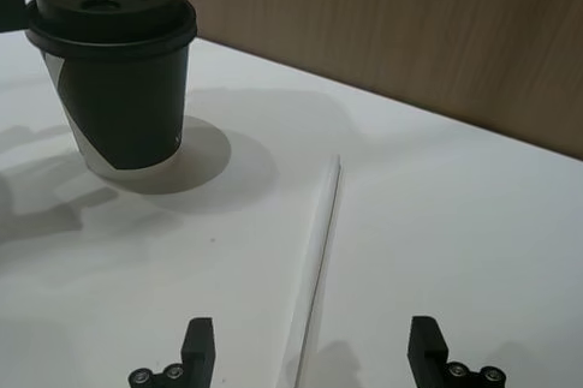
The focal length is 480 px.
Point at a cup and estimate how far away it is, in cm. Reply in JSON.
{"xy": [113, 28], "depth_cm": 22.3}
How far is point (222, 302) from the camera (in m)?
0.237
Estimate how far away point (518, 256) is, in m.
0.283
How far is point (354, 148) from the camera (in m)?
0.349
